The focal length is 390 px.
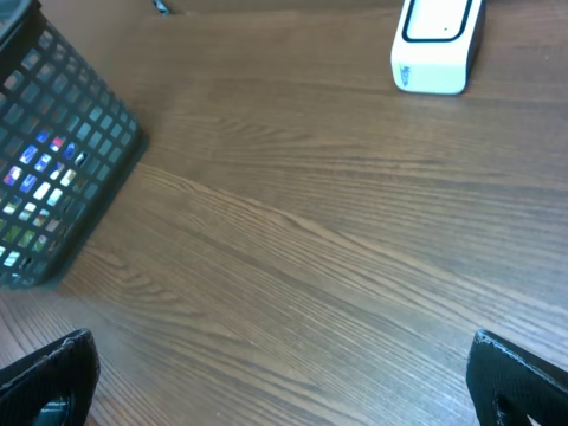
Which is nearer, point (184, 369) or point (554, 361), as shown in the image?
point (554, 361)

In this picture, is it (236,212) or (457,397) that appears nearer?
(457,397)

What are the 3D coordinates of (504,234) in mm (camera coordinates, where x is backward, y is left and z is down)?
(-381, -219, 22)

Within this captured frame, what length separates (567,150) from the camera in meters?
0.391

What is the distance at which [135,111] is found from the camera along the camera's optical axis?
789 millimetres

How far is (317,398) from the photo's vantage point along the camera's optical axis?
387mm

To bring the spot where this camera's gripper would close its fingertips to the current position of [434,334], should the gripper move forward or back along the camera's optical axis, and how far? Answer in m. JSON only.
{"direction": "forward", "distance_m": 0.272}

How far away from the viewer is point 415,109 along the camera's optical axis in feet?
1.617

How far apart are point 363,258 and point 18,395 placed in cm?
39.1

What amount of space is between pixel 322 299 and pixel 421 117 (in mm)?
259

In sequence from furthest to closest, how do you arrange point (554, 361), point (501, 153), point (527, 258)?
point (501, 153) > point (527, 258) > point (554, 361)

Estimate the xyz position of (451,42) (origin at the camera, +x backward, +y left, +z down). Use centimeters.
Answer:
(-43.6, -19.1, -19.5)

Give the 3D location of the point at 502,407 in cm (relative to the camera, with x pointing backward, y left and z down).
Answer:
(-8.2, -4.7, 4.2)

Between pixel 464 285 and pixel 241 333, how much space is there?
0.251m

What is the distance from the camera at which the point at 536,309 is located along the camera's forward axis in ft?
1.120

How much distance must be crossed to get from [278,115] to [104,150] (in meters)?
0.294

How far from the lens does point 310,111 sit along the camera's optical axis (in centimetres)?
57.3

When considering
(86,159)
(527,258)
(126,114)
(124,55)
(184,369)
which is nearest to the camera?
(527,258)

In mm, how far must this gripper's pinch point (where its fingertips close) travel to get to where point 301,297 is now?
355

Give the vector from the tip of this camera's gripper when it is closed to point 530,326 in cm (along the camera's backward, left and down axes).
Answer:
(-24.3, -21.8, 6.5)

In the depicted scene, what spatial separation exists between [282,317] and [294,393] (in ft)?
0.267

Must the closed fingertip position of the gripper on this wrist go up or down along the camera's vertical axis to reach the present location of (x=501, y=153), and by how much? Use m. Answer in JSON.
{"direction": "up", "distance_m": 0.100}

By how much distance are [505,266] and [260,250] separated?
27.6 cm

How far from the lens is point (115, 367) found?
516mm

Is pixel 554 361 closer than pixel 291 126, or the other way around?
pixel 554 361

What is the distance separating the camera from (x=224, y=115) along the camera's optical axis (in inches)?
25.84

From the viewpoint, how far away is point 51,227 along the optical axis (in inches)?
23.30
